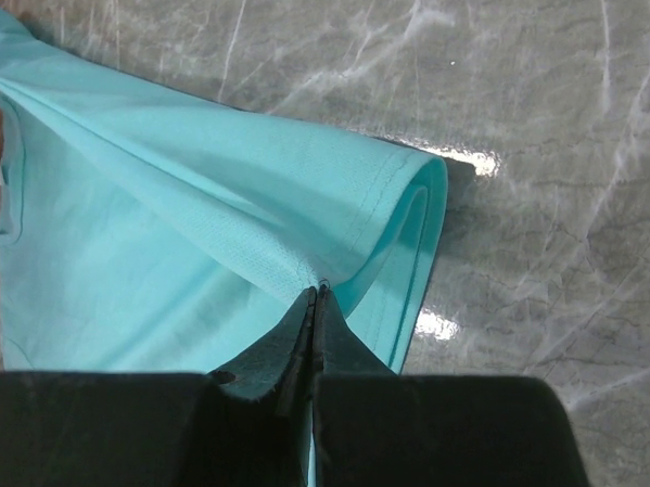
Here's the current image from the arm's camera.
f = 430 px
Along the viewing direction, how far away is the point at (581, 36)?
~153 millimeters
How far off is the point at (105, 298) from the point at (581, 36)?
~393 millimeters
Is the point at (315, 186) at a shallower depth than the point at (344, 22)? Yes or no?
yes
Which would the camera see as farther away: the point at (105, 298) or the point at (543, 112)?
the point at (105, 298)
